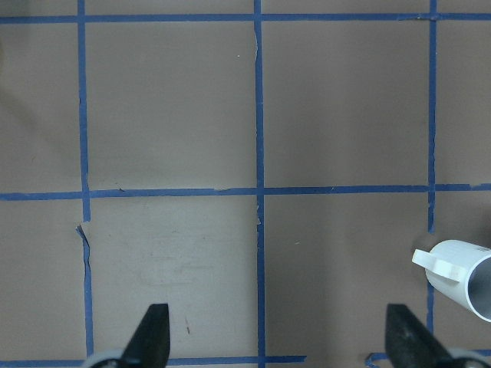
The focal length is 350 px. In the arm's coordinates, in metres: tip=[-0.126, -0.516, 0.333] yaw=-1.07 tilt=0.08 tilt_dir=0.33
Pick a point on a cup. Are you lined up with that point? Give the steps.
Cup: at (457, 266)
Spot straight below the gripper: (253, 220)
Error right in the image: about 0.237 m
Error up in the image: about -0.046 m
Image right, in the arm's axes = (cos(yaw), sin(yaw)) = (cos(-1.07), sin(-1.07)) = (0.480, -0.877)
Image up, in the arm's axes = (-sin(yaw), cos(yaw)) = (0.877, 0.480)
Move = error right * image right + error up * image up = 0.237 * (0.480, -0.877) + (-0.046) * (0.877, 0.480) = (0.073, -0.230) m
Target = tip + move = (-0.126, -0.516) + (0.073, -0.230) = (-0.053, -0.746) m
Distance to move = sqrt(0.073^2 + (-0.230)^2) = 0.241 m
Lined up (within 0.02 m)? 0.241 >= 0.02, so no
